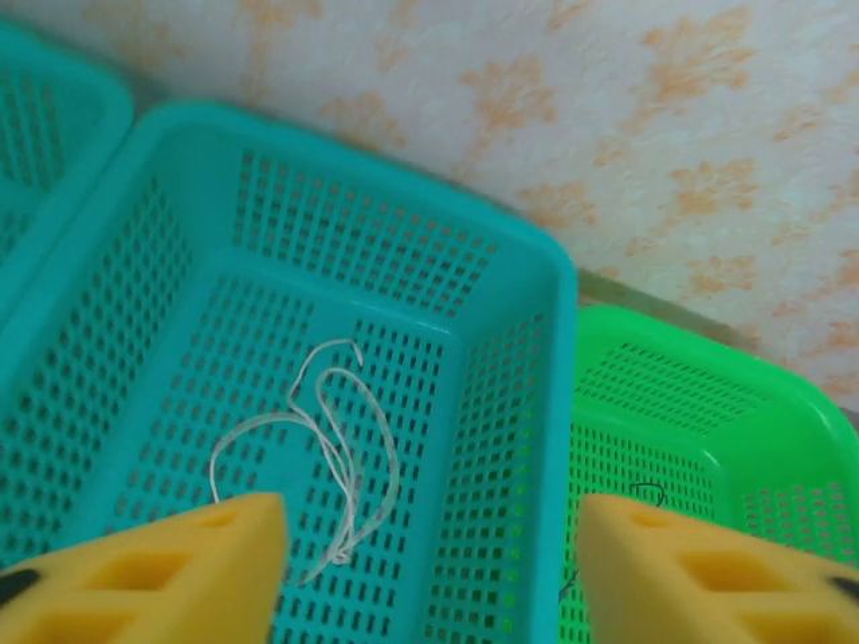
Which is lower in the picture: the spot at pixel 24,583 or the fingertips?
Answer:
the spot at pixel 24,583
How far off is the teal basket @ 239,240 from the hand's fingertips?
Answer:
12.2 inches
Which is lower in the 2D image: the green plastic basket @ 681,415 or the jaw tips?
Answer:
the jaw tips
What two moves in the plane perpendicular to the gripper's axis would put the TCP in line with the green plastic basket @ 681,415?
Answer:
7.8 inches to the right; 6.8 inches down
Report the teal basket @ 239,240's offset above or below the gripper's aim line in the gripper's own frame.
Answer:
1.3 inches down
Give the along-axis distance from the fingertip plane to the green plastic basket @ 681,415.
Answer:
10.8 inches
